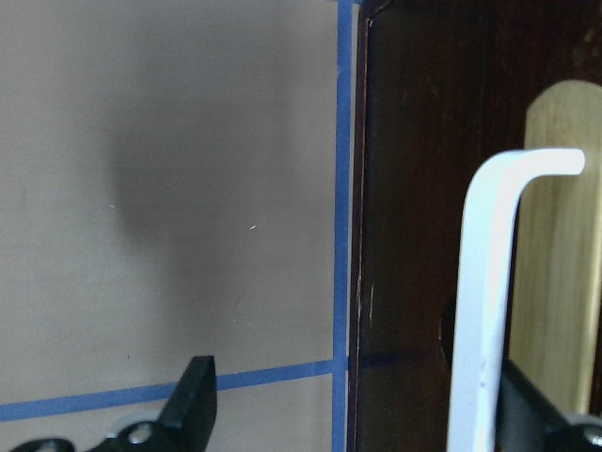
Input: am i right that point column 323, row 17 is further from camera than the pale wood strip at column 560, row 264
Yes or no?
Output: Yes.
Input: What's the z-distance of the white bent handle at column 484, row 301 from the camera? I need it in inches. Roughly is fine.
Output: Around 5 in.
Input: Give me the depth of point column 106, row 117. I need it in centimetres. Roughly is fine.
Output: Around 24 cm.
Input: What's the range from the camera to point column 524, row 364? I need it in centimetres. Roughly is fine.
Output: Around 15 cm.
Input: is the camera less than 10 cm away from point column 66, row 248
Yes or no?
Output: No.
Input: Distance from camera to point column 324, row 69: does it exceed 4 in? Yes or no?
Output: Yes.
